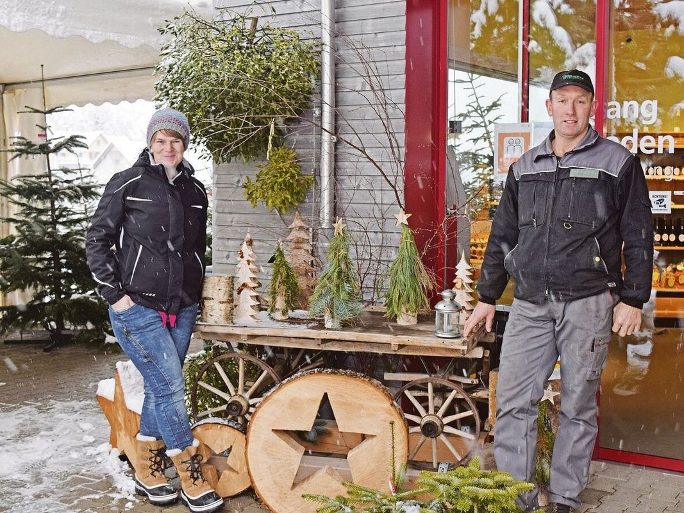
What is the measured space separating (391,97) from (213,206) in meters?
1.78

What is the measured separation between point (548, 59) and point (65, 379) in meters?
5.14

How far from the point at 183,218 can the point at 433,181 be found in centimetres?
182

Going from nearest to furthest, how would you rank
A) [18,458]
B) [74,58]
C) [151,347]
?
[151,347] → [18,458] → [74,58]

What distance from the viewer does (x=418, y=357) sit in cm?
511

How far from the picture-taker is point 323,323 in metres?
4.58

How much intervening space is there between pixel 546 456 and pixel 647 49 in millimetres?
2437

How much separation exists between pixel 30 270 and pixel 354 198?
450 cm

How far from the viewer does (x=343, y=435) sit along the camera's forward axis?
460 cm

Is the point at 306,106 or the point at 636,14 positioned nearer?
the point at 636,14

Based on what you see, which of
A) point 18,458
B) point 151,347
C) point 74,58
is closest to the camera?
point 151,347

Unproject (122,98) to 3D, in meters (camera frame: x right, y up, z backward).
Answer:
(-2.61, 1.87, -8.99)

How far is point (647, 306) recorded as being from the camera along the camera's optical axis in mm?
4552

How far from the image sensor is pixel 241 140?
533 centimetres

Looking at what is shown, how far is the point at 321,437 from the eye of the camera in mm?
4629

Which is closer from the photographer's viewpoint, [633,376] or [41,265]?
[633,376]

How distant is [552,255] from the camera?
3.65 meters

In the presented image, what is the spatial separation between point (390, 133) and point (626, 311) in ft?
7.26

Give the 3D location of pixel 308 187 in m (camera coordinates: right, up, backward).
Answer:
(-0.24, 0.50, -5.48)

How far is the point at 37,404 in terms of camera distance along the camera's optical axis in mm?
6241

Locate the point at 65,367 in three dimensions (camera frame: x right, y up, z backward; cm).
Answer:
(-278, -111, -763)

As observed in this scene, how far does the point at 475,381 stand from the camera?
15.0ft

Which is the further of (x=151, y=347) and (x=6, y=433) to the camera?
(x=6, y=433)
